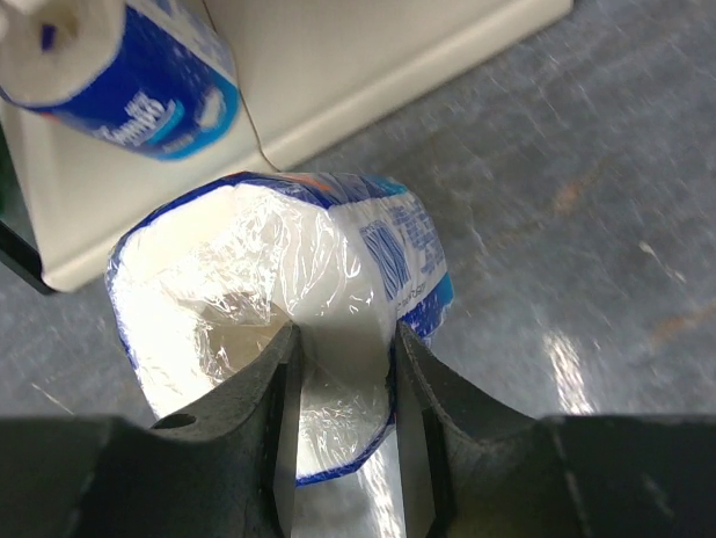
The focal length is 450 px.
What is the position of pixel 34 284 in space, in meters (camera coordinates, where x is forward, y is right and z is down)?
(0.391, -0.284, 0.014)

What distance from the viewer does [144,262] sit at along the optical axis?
147mm

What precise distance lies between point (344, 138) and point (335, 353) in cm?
24.3

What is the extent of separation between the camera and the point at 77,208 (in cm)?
38.4

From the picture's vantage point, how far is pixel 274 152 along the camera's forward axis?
0.332 meters

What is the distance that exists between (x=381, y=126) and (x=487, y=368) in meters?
0.188

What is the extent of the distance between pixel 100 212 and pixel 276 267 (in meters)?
0.313

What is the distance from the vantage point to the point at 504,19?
11.37 inches

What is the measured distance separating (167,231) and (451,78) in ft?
0.814

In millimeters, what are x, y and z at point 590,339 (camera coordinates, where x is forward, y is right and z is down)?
(287, 147, 44)

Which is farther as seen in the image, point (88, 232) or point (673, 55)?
point (88, 232)

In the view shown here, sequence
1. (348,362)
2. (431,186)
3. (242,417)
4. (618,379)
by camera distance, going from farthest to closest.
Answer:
(431,186)
(618,379)
(348,362)
(242,417)

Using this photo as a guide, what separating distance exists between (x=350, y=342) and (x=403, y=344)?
0.018 m

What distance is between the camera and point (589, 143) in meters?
0.295

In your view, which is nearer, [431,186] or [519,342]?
[519,342]

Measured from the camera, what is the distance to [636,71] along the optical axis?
289 millimetres

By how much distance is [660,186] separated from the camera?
0.281 meters

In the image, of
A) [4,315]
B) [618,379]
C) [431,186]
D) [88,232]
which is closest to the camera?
[618,379]

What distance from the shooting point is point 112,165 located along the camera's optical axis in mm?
376

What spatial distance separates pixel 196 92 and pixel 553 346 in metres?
0.286

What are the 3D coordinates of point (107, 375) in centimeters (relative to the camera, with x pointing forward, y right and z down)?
(39.5, -22.1, 9.3)

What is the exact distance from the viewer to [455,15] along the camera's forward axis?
0.298 m

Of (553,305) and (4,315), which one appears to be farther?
(4,315)
